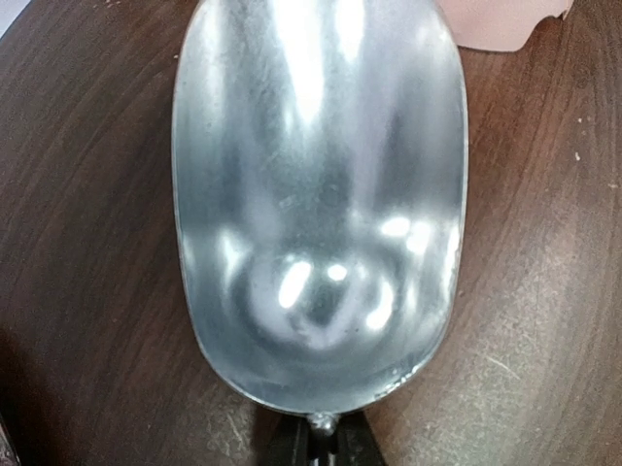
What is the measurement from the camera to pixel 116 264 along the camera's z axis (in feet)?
0.37

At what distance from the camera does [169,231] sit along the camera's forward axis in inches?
4.50

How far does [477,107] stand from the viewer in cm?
11.8

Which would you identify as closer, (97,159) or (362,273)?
(362,273)

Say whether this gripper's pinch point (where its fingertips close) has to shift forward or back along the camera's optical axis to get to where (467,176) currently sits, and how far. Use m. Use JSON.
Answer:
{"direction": "forward", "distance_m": 0.019}

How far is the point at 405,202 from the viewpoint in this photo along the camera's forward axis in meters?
0.10

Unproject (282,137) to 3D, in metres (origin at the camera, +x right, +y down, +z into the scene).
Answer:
(-0.011, -0.031, 0.093)

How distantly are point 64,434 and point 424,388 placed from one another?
160 mm

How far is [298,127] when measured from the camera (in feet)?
0.30

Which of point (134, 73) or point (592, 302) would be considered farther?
point (134, 73)

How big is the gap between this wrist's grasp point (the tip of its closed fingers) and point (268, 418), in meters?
0.02

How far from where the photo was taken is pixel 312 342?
91 millimetres

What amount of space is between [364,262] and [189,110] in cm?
7.1

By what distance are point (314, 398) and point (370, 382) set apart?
0.052 ft

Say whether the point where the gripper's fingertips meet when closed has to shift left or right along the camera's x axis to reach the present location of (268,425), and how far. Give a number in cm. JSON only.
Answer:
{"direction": "left", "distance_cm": 1.9}

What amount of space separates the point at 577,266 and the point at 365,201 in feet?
0.31

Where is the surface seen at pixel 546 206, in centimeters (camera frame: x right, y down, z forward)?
(9.2, -1.5, 11.0)

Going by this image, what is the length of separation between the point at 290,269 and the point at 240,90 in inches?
2.18

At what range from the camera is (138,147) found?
0.397 ft

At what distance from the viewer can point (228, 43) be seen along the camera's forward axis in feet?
0.27

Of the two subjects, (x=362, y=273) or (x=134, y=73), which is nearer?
(x=362, y=273)

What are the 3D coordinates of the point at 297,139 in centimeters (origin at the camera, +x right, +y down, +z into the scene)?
(-0.6, -3.1, 9.3)

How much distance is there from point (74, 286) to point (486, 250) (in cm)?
16.7

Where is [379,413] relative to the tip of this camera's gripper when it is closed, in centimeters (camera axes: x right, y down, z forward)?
(2.0, 0.6, 0.8)

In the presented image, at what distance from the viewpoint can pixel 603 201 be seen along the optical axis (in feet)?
0.36
